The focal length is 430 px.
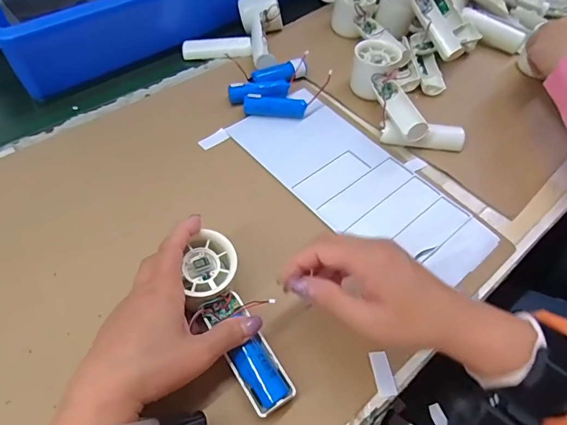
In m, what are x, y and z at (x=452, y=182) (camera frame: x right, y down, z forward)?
(0.189, -0.034, 0.478)

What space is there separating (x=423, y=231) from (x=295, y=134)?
183 millimetres

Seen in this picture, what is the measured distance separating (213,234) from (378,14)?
445mm

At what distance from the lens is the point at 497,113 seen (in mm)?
549

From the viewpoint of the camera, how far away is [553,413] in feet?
0.913

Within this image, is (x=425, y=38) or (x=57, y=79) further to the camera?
(x=425, y=38)

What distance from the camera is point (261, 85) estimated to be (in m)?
0.512

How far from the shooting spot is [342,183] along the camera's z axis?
46.3 centimetres

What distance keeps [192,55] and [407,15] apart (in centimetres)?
30.3

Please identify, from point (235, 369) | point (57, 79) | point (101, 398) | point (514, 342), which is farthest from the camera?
point (57, 79)

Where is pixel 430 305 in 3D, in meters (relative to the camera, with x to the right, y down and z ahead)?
(0.095, 0.061, 0.277)

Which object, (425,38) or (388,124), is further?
(425,38)

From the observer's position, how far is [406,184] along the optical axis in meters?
0.465

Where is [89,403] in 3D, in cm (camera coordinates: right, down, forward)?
(-10.8, 10.7, 23.8)

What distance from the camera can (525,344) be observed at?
0.276 meters

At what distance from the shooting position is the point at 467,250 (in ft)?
1.374

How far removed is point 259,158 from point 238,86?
10.3 cm

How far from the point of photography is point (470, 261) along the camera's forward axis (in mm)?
409

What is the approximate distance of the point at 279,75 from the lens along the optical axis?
53.4cm

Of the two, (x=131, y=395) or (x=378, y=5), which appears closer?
(x=131, y=395)

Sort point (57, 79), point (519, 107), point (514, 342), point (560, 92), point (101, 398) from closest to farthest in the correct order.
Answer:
point (101, 398) < point (514, 342) < point (560, 92) < point (57, 79) < point (519, 107)

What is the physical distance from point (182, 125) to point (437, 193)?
1.049ft

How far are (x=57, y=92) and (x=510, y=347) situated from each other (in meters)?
0.543
